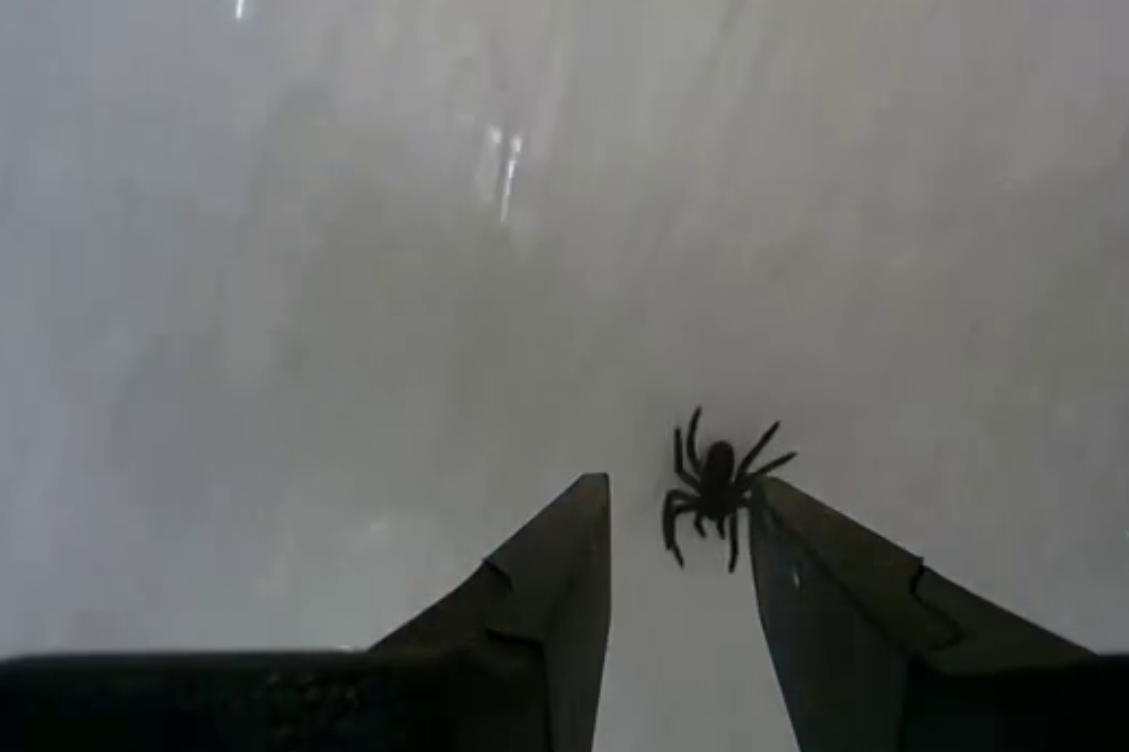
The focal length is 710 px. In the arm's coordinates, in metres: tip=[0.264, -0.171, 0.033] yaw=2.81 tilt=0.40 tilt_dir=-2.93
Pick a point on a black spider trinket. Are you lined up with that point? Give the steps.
Black spider trinket: pixel (716, 490)
Where the gripper would land: (609, 455)
Error right in the image ≈ 0.024 m
Error up in the image ≈ -0.010 m
Image right, in the arm's axes = (cos(yaw), sin(yaw)) = (cos(2.81), sin(2.81)) = (-0.946, 0.326)
Image up, in the arm's axes = (-sin(yaw), cos(yaw)) = (-0.326, -0.946)
Move = error right × image right + error up × image up = 0.024 × (-0.946, 0.326) + (-0.010) × (-0.326, -0.946) = (-0.019, 0.017) m
Target = tip + move = (0.264, -0.171) + (-0.019, 0.017) = (0.245, -0.154) m
Distance to move = √((-0.019)² + 0.017²) = 0.025 m
Lined up (within 0.02 m)? 0.025 ≥ 0.02, so no
